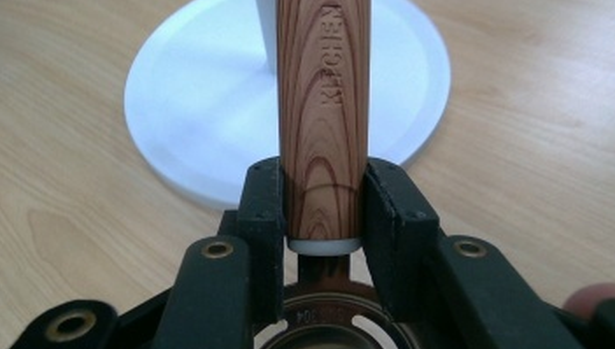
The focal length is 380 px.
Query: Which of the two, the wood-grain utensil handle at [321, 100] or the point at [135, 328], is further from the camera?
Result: the wood-grain utensil handle at [321, 100]
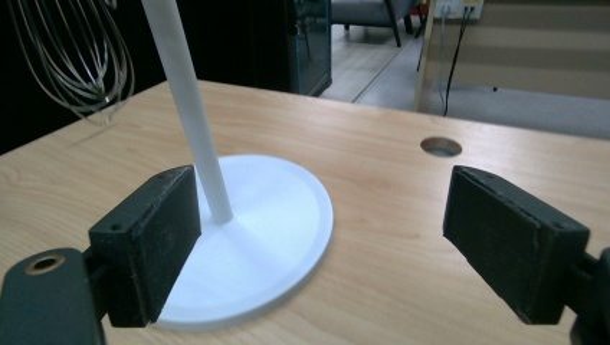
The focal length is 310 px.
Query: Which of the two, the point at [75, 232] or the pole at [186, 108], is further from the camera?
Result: the point at [75, 232]
